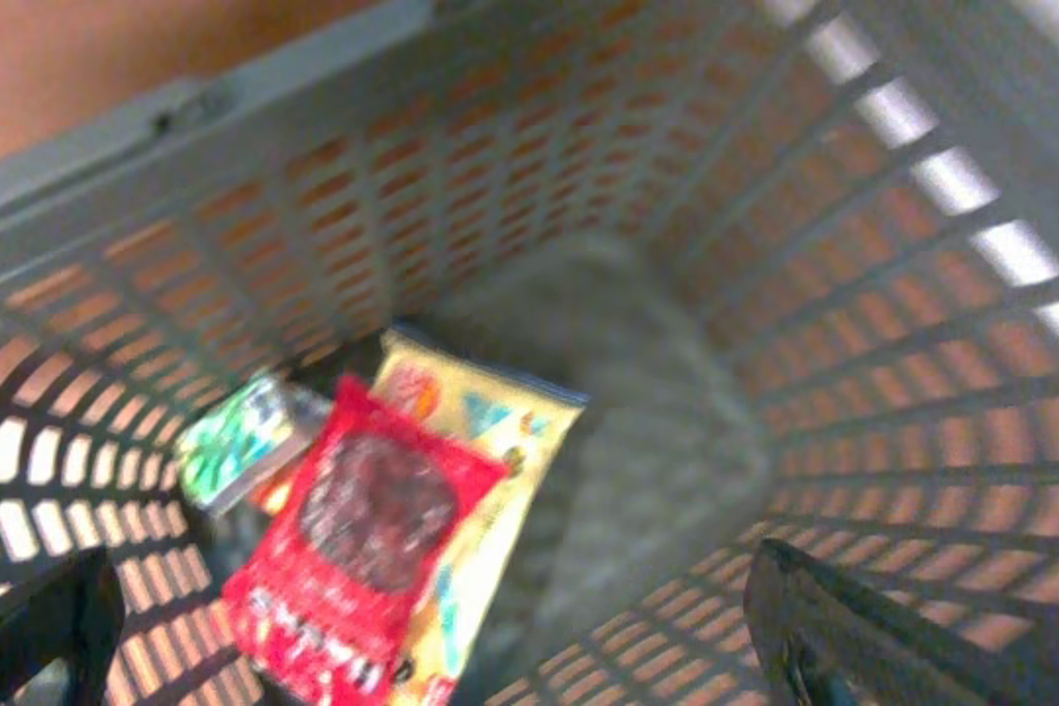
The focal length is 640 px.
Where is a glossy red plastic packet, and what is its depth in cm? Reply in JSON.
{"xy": [326, 591], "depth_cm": 34.9}
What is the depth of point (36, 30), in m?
0.32
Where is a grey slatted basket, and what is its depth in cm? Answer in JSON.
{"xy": [701, 199], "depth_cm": 37.6}
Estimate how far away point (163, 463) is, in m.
0.38
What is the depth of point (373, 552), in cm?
35.0
